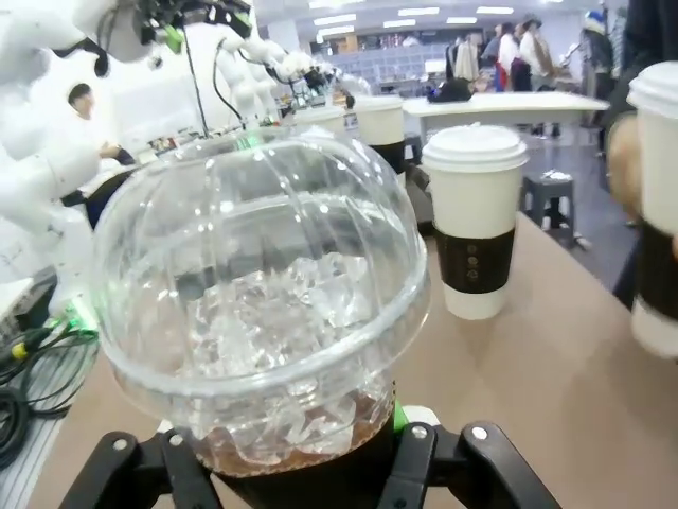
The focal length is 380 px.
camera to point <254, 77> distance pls roughly 221.1 centimeters
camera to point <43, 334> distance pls roughly 58.0 centimeters
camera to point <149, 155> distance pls roughly 211.7 centimeters
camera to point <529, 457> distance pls roughly 21.5 centimeters
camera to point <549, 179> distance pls roughly 200.1 centimeters
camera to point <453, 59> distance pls roughly 582.7 centimeters
